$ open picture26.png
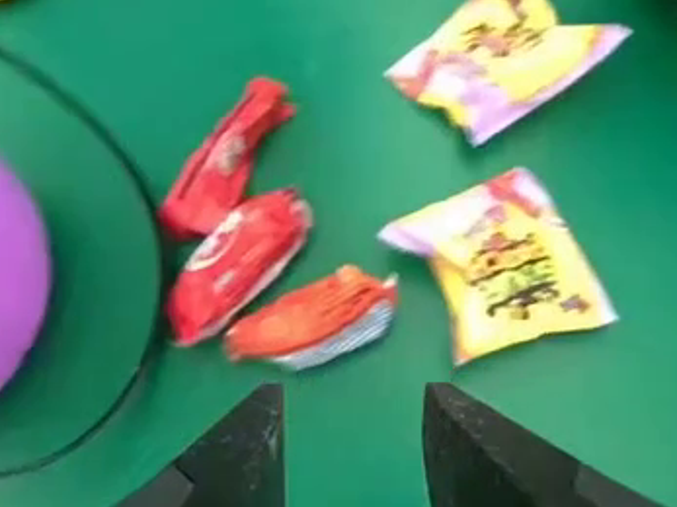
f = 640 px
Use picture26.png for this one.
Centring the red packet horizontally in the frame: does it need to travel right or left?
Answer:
right
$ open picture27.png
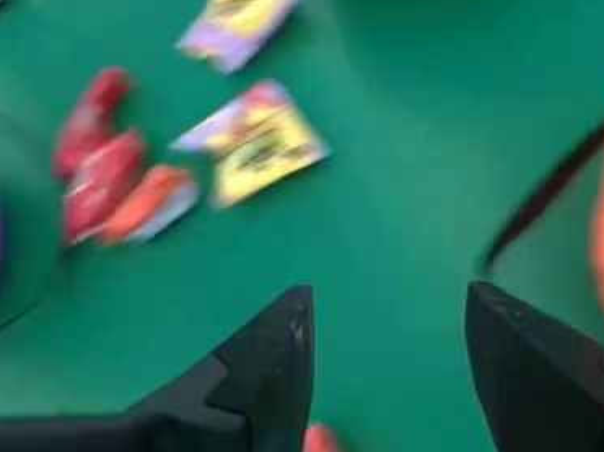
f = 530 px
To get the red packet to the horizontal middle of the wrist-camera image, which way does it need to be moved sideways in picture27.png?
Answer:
right
